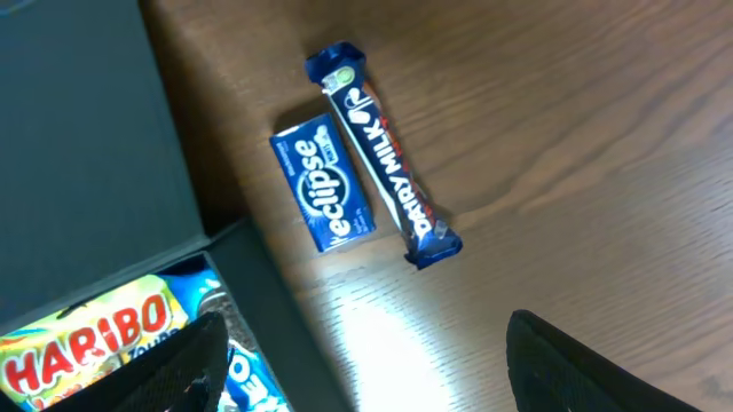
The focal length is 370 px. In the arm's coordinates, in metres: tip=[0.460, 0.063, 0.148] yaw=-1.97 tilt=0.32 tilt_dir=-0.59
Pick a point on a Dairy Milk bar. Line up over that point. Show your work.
Dairy Milk bar: at (386, 160)
Spot straight below the gripper: (350, 236)
Gap right in the image ≈ 0.020 m
Gap up in the image ≈ 0.047 m
Image right, in the arm's axes = (cos(yaw), sin(yaw)) = (cos(-1.97), sin(-1.97)) = (-0.389, -0.921)
Image up, in the arm's axes = (-sin(yaw), cos(yaw)) = (0.921, -0.389)
Move = gap right × image right + gap up × image up = 0.020 × (-0.389, -0.921) + 0.047 × (0.921, -0.389) = (0.036, -0.037) m
New position = tip + move = (0.460, 0.063) + (0.036, -0.037) = (0.496, 0.026) m
Length of the move = √(0.036² + (-0.037)²) = 0.052 m
Already lined up (within 0.02 m)? 0.052 ≥ 0.02, so no
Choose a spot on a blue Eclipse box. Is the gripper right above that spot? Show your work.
Blue Eclipse box: at (324, 191)
Spot straight below the gripper: (350, 236)
Gap right in the image ≈ -0.016 m
Gap up in the image ≈ 0.027 m
Image right, in the arm's axes = (cos(yaw), sin(yaw)) = (cos(-1.97), sin(-1.97)) = (-0.389, -0.921)
Image up, in the arm's axes = (-sin(yaw), cos(yaw)) = (0.921, -0.389)
Move = gap right × image right + gap up × image up = -0.016 × (-0.389, -0.921) + 0.027 × (0.921, -0.389) = (0.031, 0.004) m
New position = tip + move = (0.460, 0.063) + (0.031, 0.004) = (0.491, 0.067) m
Length of the move = √(0.031² + 0.004²) = 0.031 m
Lined up (within 0.02 m)? 0.031 ≥ 0.02, so no
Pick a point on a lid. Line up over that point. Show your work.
Lid: at (80, 126)
Spot straight below the gripper: (350, 236)
Gap right in the image ≈ -0.140 m
Gap up in the image ≈ 0.062 m
Image right, in the arm's axes = (cos(yaw), sin(yaw)) = (cos(-1.97), sin(-1.97)) = (-0.389, -0.921)
Image up, in the arm's axes = (-sin(yaw), cos(yaw)) = (0.921, -0.389)
Move = gap right × image right + gap up × image up = -0.140 × (-0.389, -0.921) + 0.062 × (0.921, -0.389) = (0.112, 0.105) m
New position = tip + move = (0.460, 0.063) + (0.112, 0.105) = (0.572, 0.168) m
Length of the move = √(0.112² + 0.105²) = 0.154 m
Already lined up (within 0.02 m)? 0.154 ≥ 0.02, so no
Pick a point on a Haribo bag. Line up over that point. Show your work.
Haribo bag: at (86, 332)
Spot straight below the gripper: (350, 236)
Gap right in the image ≈ -0.168 m
Gap up in the image ≈ -0.063 m
Image right, in the arm's axes = (cos(yaw), sin(yaw)) = (cos(-1.97), sin(-1.97)) = (-0.389, -0.921)
Image up, in the arm's axes = (-sin(yaw), cos(yaw)) = (0.921, -0.389)
Move = gap right × image right + gap up × image up = -0.168 × (-0.389, -0.921) + (-0.063) × (0.921, -0.389) = (0.007, 0.179) m
New position = tip + move = (0.460, 0.063) + (0.007, 0.179) = (0.467, 0.242) m
Length of the move = √(0.007² + 0.179²) = 0.179 m
Already lined up (within 0.02 m)? 0.179 ≥ 0.02, so no
